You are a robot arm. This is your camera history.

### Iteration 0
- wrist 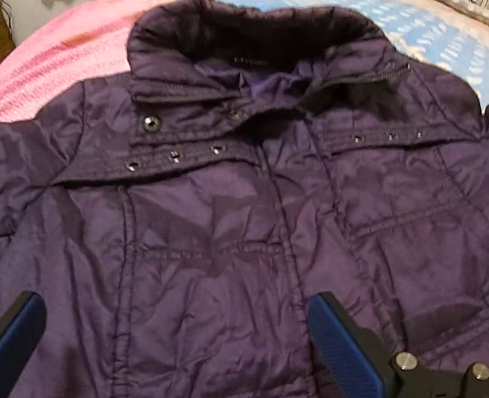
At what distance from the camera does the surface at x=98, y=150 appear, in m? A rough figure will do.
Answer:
Close to 0.19m.
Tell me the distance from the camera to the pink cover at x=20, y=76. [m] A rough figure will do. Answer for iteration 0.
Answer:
The pink cover at x=20, y=76 sits about 0.35m away.

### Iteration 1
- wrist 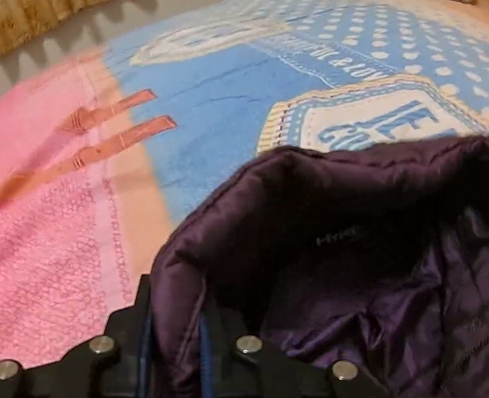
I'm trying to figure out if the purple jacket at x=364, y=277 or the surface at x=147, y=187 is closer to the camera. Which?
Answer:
The purple jacket at x=364, y=277 is nearer the lens.
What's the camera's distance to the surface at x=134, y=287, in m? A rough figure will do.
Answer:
0.20m from the camera.
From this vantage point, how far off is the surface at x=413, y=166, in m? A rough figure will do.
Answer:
It's about 0.15m away.
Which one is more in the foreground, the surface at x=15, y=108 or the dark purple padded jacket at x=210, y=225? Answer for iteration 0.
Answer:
It looks like the dark purple padded jacket at x=210, y=225 is nearer.
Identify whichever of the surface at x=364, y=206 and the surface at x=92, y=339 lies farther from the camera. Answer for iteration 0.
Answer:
That's the surface at x=364, y=206.
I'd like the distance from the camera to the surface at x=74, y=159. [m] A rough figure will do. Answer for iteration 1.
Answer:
That's 0.34m.
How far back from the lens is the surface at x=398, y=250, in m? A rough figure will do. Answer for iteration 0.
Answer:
About 0.14m.
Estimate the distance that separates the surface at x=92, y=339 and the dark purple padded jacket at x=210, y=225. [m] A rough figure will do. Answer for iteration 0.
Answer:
Just about 0.08m.
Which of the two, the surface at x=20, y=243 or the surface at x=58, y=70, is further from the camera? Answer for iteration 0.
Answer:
I think the surface at x=58, y=70.
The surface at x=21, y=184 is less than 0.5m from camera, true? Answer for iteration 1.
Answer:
yep
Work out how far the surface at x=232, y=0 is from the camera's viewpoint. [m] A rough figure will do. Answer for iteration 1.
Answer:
Looks like 0.96m.
